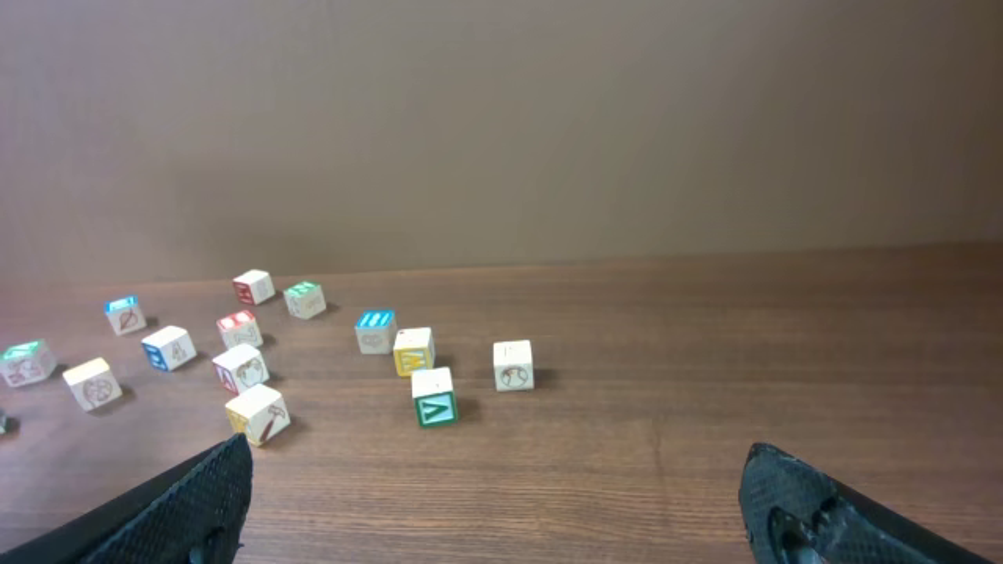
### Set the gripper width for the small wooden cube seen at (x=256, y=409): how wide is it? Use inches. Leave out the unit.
1.6

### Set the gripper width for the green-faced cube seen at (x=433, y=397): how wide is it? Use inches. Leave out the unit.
1.1

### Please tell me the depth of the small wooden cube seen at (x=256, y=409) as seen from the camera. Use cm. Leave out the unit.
36.8

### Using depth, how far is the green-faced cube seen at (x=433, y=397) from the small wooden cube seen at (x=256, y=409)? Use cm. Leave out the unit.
12.9

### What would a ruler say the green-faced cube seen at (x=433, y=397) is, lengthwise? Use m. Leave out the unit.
0.041

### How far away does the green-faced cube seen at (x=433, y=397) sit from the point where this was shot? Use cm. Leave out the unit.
36.9

